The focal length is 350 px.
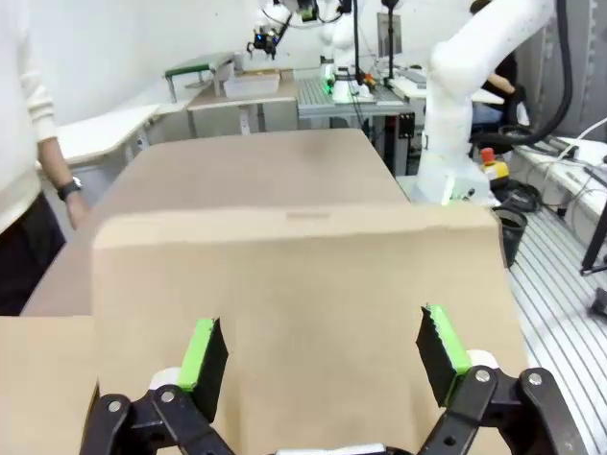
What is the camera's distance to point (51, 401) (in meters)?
0.17

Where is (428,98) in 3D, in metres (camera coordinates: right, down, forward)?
(0.276, -0.286, 0.701)

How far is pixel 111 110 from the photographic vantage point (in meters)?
2.31

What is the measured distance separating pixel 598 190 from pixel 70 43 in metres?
2.75

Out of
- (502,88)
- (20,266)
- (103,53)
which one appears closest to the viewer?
(20,266)

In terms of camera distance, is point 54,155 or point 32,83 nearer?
point 32,83

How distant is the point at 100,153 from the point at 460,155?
98.1 cm

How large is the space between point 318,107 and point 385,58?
1047 millimetres

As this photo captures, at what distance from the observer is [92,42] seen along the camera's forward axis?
1925mm

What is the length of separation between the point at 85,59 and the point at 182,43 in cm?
105.0

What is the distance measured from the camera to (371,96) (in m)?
1.74

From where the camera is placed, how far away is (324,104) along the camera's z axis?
1670mm

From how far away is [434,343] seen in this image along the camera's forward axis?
115 mm

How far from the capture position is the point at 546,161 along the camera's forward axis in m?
0.80

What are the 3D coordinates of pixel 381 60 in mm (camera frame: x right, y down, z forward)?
(579, -1237, 2343)

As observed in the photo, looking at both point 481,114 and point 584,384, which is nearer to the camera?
point 584,384

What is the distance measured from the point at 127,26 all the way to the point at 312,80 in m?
1.69

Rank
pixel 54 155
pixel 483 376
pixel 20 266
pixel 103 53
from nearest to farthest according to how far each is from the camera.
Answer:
1. pixel 483 376
2. pixel 20 266
3. pixel 54 155
4. pixel 103 53

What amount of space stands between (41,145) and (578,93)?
3.51 meters

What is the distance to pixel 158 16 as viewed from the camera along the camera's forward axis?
2.54m

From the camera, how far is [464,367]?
9.3 cm

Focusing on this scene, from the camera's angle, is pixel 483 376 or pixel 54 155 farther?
pixel 54 155

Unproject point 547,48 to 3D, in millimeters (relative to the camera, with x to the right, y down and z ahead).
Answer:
(2381, -1760, 2473)
